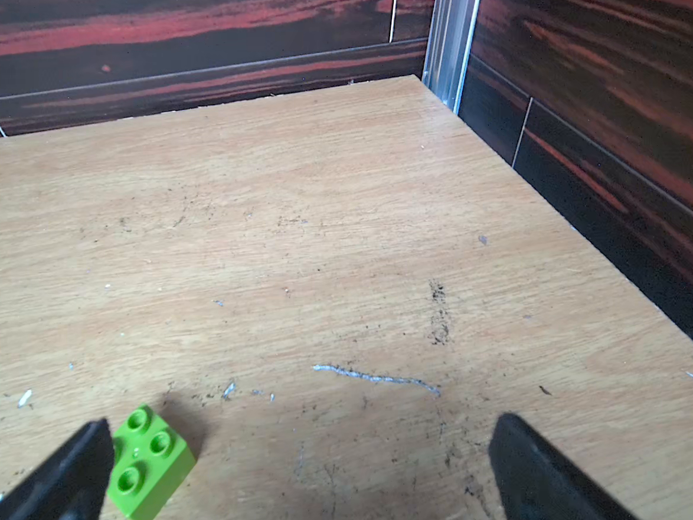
In the photo, the green brick at pixel (152, 468) is found to the left of the gripper.
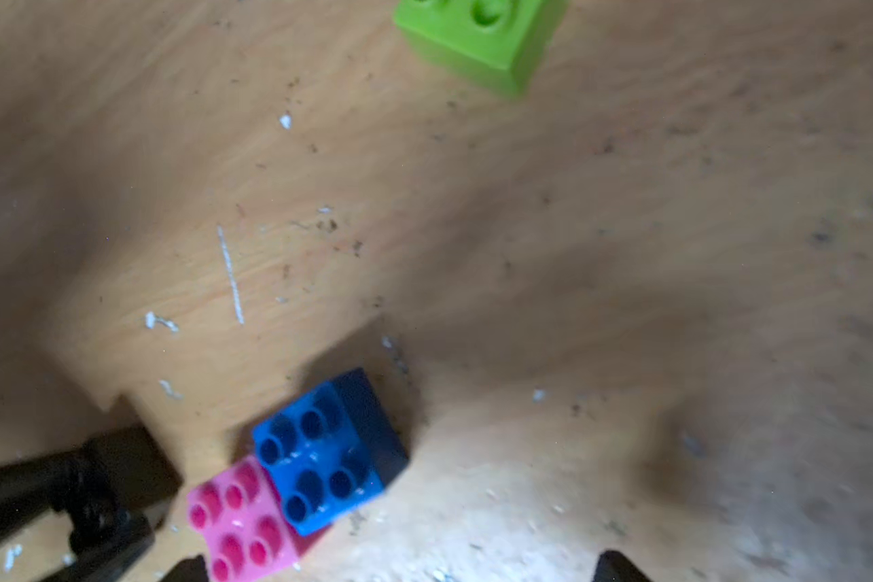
In the photo, the pink brick at pixel (233, 506) is found to the left of the gripper.
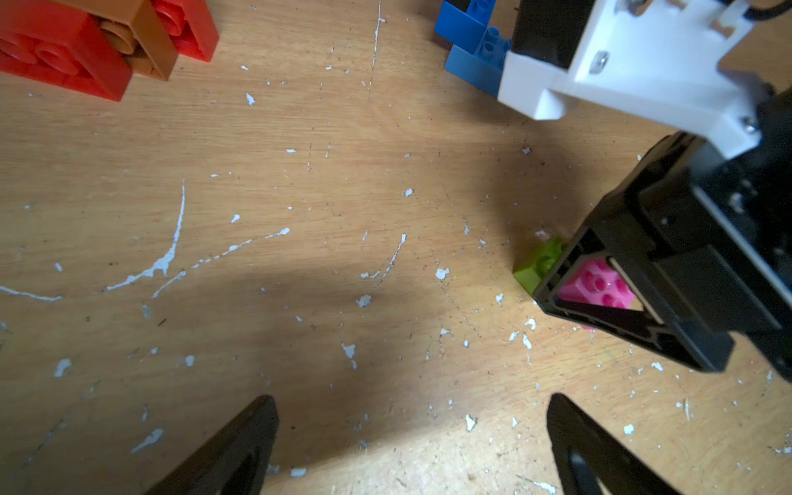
In the photo, the blue brick at pixel (477, 67) is found to the right of the gripper.
